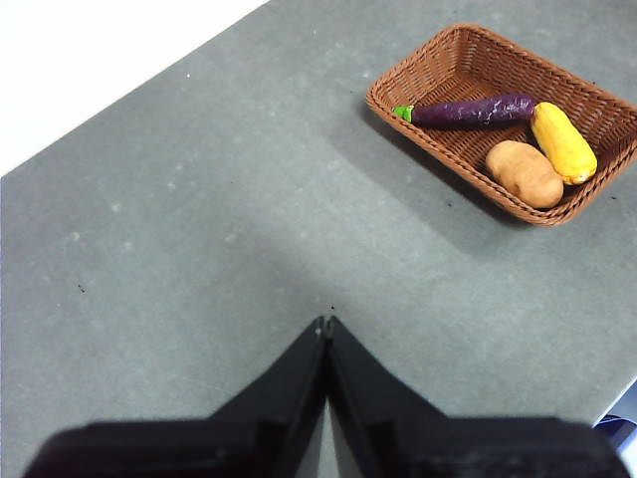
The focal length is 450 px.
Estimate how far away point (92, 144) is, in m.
0.708
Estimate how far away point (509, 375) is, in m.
0.446
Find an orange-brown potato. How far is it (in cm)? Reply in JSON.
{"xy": [524, 172], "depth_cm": 47.7}
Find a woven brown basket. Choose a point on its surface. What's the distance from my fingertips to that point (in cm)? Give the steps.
Where the fingertips would meet: at (325, 331), depth ≈ 13.3 cm
Woven brown basket: at (454, 61), depth ≈ 64.1 cm
Forward = object depth - fingertip depth = 64.1 - 13.3 = 50.8 cm
Right of the fingertips ≈ 18.1 cm
Down from the fingertips ≈ -27.9 cm
Straight-line distance = √(forward² + right² + down²) = √(50.8² + 18.1² + (-27.9)²) = 60.7 cm
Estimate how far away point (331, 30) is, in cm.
75.2
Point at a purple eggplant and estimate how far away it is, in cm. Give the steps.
Pixel: (468, 111)
Edge pixels: (463, 100), (466, 127)
Size in the image = √((466 - 463)² + (127 - 100)²) = 27 px
True size ≈ 3.2 cm
Distance = focal length · true size / size in the image = 450 · 3.2 / 27 = 53.3 cm
